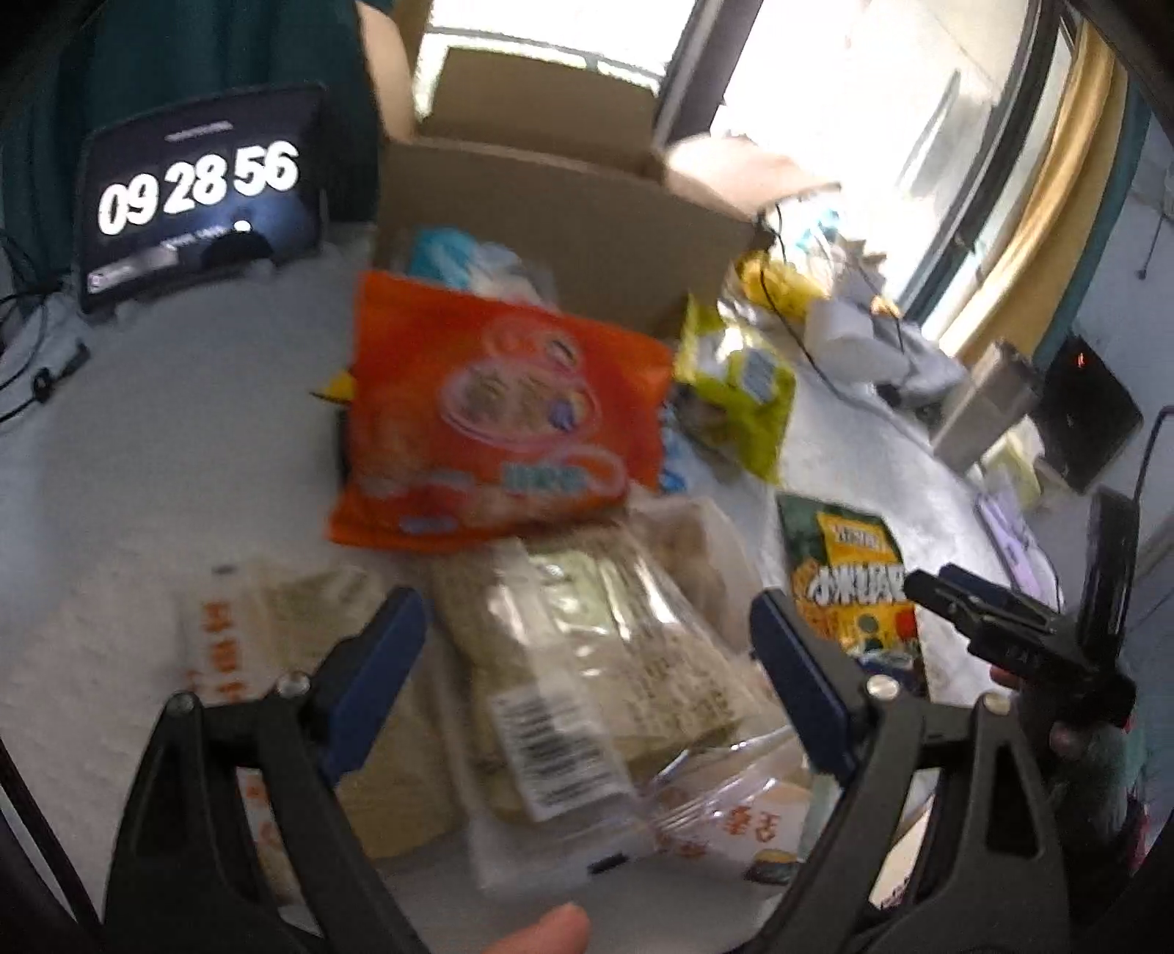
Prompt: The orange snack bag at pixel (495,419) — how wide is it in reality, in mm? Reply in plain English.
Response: The orange snack bag at pixel (495,419) is roughly 98 millimeters across.

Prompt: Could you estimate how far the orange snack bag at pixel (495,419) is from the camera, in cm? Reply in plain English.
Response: The orange snack bag at pixel (495,419) lies at roughly 18.0 centimeters from the camera.

